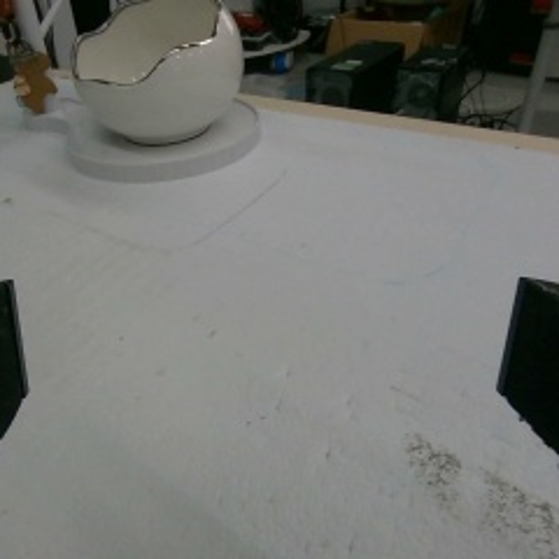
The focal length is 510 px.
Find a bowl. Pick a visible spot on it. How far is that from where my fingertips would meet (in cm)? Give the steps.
Where the fingertips would meet: pixel (247, 308), depth ≈ 11.2 cm
Bowl: pixel (161, 105), depth ≈ 36.1 cm
Ahead = object depth - fingertip depth = 36.1 - 11.2 = 24.9 cm
Right of the fingertips ≈ -4.1 cm
Down from the fingertips ≈ -13.0 cm
Distance = √(ahead² + right² + down²) = √(24.9² + (-4.1)² + (-13.0)²) = 28.4 cm
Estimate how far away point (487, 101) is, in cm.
214.0
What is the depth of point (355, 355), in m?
0.221
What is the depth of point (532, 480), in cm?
16.9
